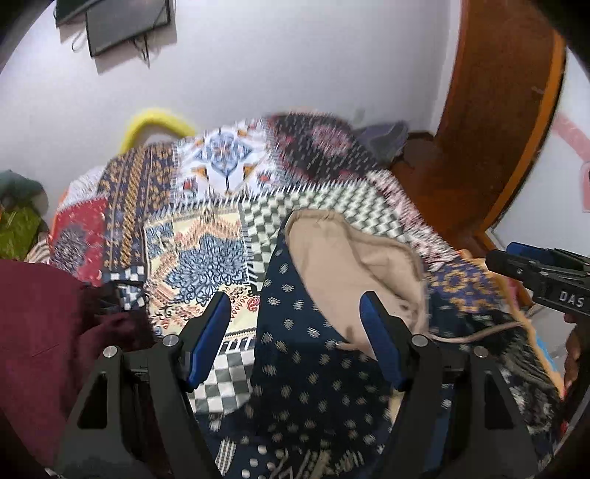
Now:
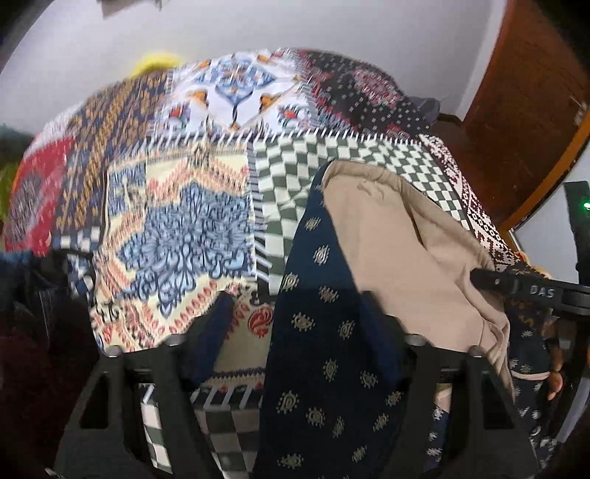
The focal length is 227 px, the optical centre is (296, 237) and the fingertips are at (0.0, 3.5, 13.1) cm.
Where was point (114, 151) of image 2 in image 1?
[143, 212]
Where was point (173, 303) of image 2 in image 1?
[206, 301]
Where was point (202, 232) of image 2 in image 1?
[218, 263]
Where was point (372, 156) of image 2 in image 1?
[324, 200]
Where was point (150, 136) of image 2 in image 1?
[172, 202]
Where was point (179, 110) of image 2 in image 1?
[189, 183]
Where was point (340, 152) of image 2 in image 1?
[300, 202]
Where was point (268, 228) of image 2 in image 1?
[254, 258]
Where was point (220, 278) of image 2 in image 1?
[230, 285]
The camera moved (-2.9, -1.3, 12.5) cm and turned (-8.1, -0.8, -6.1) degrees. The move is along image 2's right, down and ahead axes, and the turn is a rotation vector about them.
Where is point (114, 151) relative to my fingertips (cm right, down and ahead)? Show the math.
Match in image 1: (143, 212)
Lens distortion: too large to triangulate
Depth ≈ 19.3 cm
Right of the camera ≈ -22.1 cm
Down from the camera ≈ -10.4 cm
Offset = (right, down, depth) − fingertips = (-22.1, -10.4, 19.3) − (0.0, 3.5, 13.1) = (-22.1, -13.9, 6.2) cm
Between the fingers? no
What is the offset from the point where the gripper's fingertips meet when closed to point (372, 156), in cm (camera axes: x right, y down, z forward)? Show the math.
Match in image 1: (324, 200)
Lens distortion: too large to triangulate
Depth ≈ 25.5 cm
Right of the camera ≈ 9.4 cm
Down from the camera ≈ -10.0 cm
Offset = (right, down, depth) − fingertips = (9.4, -10.0, 25.5) − (0.0, 3.5, 13.1) = (9.4, -13.5, 12.4) cm
Between the fingers? no
